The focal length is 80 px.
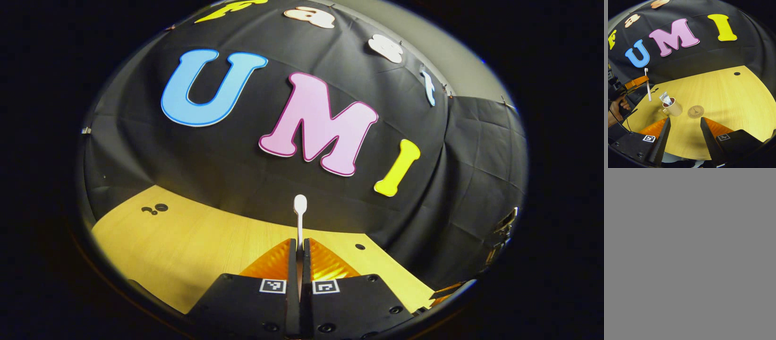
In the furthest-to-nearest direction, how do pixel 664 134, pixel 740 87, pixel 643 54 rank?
pixel 643 54, pixel 740 87, pixel 664 134

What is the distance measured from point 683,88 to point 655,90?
423 mm

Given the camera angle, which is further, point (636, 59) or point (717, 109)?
point (636, 59)

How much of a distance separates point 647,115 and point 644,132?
19.98 inches

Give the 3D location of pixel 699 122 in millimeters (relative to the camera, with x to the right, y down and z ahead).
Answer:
(36, 191, 284)

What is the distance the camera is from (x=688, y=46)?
53.8 cm

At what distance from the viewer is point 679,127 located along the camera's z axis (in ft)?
0.941

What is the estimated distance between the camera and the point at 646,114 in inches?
18.58

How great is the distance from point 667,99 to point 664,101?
1.8 centimetres

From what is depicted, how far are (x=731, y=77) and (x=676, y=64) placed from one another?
1.644 feet

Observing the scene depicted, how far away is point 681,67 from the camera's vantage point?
2.280 ft

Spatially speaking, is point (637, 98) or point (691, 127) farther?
point (637, 98)

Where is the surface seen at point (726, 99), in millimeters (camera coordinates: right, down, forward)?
(179, 90, 346)

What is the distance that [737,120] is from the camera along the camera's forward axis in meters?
0.220

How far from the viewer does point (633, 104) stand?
0.891 meters

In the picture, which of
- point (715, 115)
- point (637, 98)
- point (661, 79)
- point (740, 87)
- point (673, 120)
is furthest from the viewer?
point (637, 98)

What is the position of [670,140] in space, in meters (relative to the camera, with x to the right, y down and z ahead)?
(-0.083, 0.281, 0.228)

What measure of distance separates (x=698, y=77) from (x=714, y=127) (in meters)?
0.589

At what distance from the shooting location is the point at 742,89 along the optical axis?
360mm

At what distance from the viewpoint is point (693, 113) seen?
0.345 m

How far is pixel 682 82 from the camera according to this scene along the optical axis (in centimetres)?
72.1

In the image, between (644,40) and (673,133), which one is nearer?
(673,133)

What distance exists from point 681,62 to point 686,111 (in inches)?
19.18
